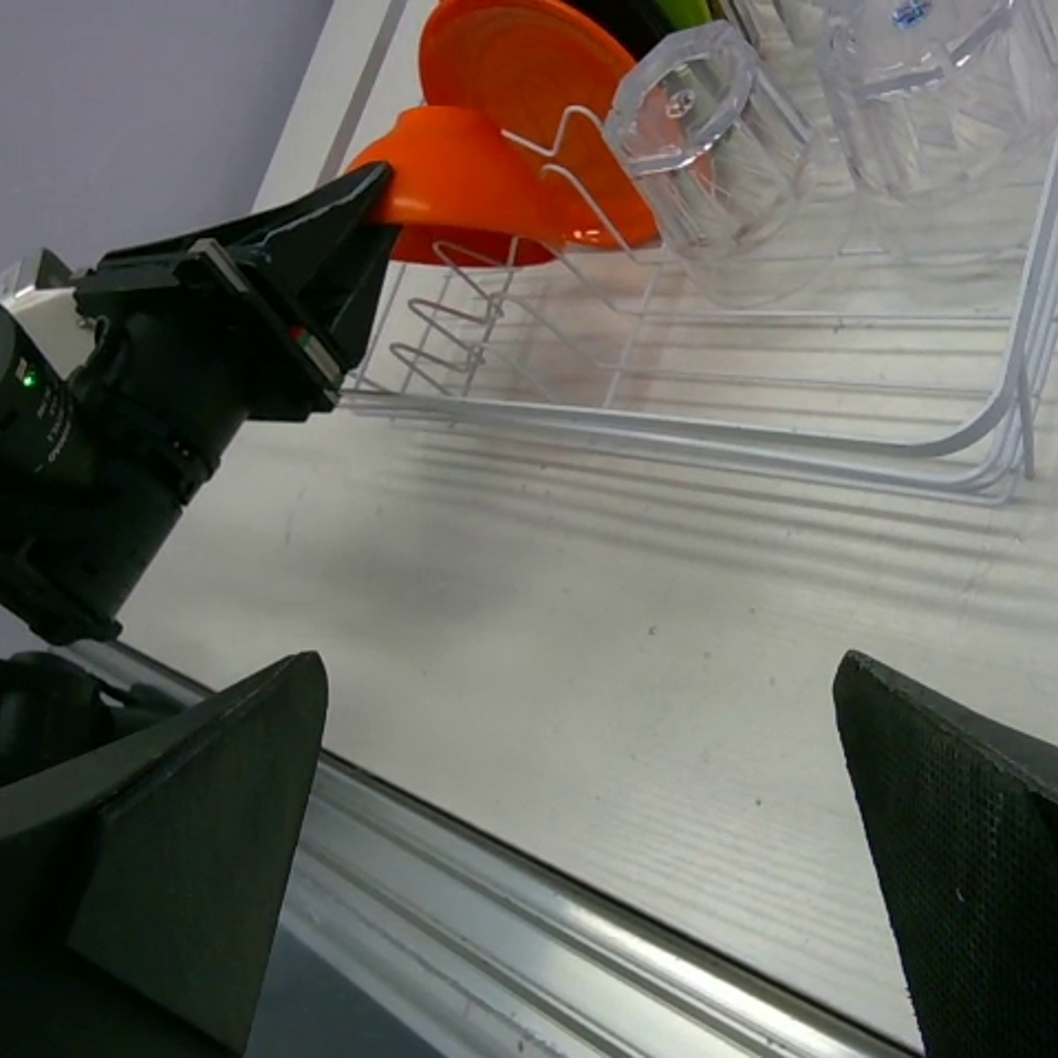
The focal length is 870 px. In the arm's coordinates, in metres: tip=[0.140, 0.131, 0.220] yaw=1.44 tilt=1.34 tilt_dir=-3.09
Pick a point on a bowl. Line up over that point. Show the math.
Bowl: pixel (437, 188)
Where the gripper would land: (941, 778)
Offset right in the image ≈ -0.119 m
Offset up in the image ≈ 0.225 m
Image right, in the arm's axes = (cos(yaw), sin(yaw)) = (cos(1.44), sin(1.44)) = (0.130, 0.991)
Image up, in the arm's axes = (-sin(yaw), cos(yaw)) = (-0.991, 0.130)
Move = offset right * image right + offset up * image up = -0.119 * (0.130, 0.991) + 0.225 * (-0.991, 0.130) = (-0.238, -0.089) m
Target = tip + move = (0.140, 0.131) + (-0.238, -0.089) = (-0.098, 0.042) m
Length of the move = sqrt((-0.238)^2 + (-0.089)^2) = 0.254 m
Lined up before moving (within 0.02 m)? 0.254 >= 0.02, so no
